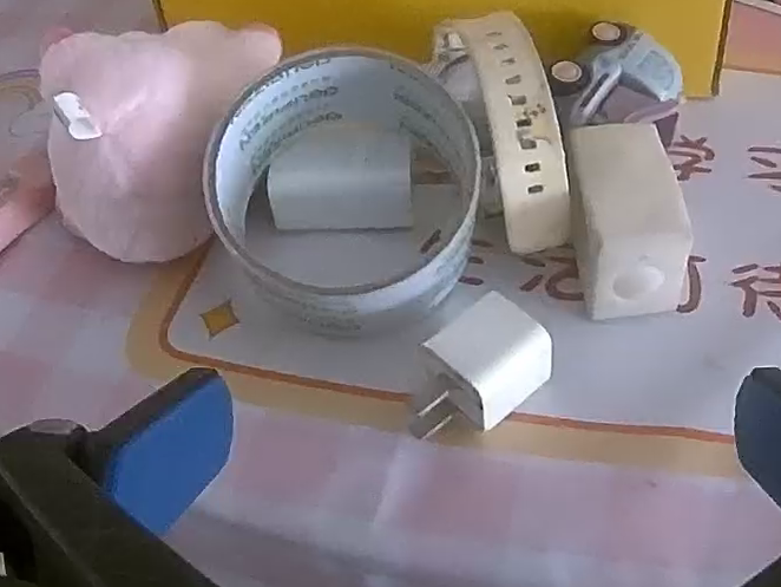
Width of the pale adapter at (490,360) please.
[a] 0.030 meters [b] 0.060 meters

a

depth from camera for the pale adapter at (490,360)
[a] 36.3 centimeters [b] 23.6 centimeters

b

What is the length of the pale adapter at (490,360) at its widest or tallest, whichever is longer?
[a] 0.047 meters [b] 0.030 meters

a

